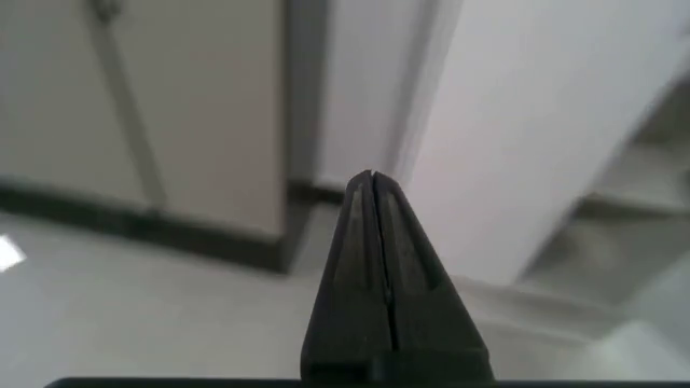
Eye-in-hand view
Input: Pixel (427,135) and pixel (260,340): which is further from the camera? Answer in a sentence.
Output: The farther one is pixel (260,340).
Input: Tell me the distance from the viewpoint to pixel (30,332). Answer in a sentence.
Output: Pixel (30,332) sits about 56.1 cm away.
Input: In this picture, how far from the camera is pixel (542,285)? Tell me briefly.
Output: Depth: 56.1 cm.
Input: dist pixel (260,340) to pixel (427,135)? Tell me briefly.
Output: Around 43.0 cm.
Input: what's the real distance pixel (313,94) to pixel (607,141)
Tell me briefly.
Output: Around 39.1 cm.
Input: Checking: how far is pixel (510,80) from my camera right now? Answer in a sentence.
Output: I'd say 32.4 cm.
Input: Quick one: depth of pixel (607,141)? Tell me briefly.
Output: Around 34.8 cm.
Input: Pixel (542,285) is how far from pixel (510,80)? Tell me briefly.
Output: approx 38.0 cm
